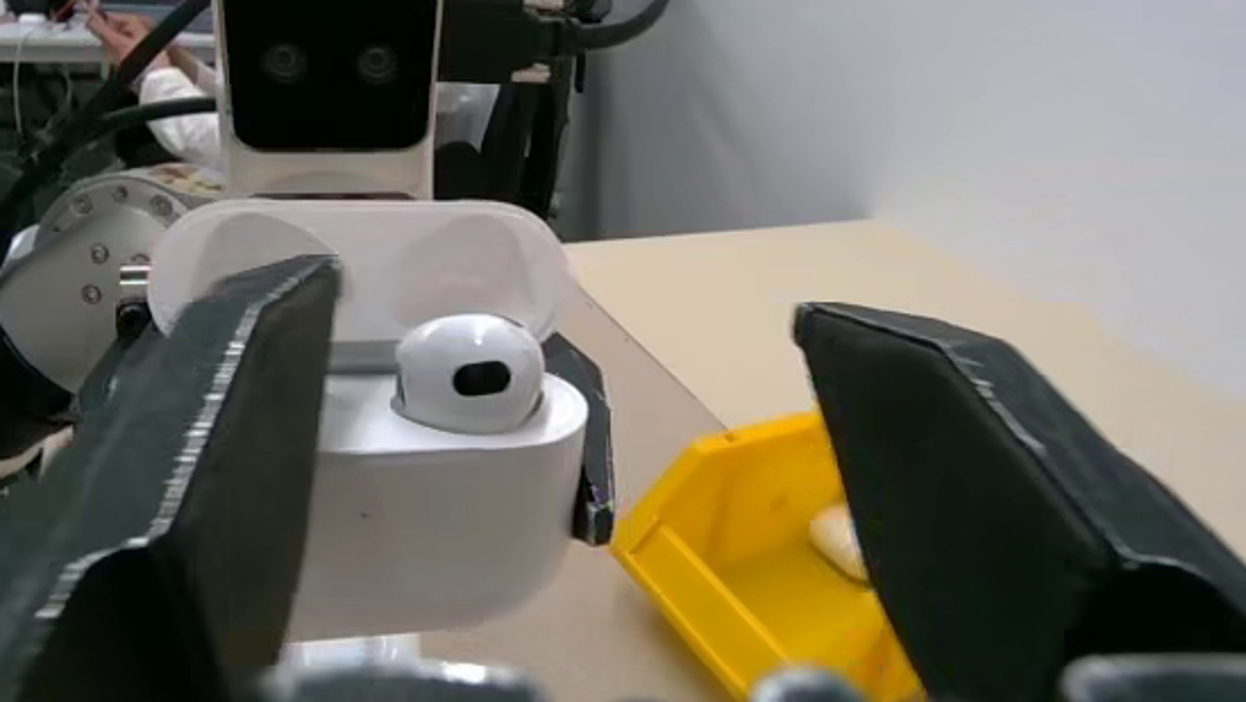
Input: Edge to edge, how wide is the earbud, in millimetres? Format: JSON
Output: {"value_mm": 19}
